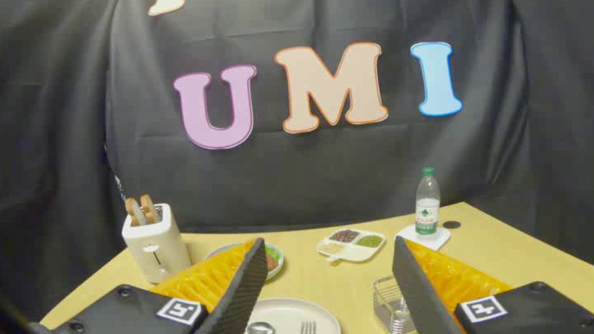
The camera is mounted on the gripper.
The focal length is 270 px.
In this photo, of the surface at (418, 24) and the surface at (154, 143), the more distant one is the surface at (154, 143).
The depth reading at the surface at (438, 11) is 0.749 metres.
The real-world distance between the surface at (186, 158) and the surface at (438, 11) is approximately 1.135 metres.
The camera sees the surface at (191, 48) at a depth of 0.837 metres.
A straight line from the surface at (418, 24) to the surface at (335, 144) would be 0.601 metres long.
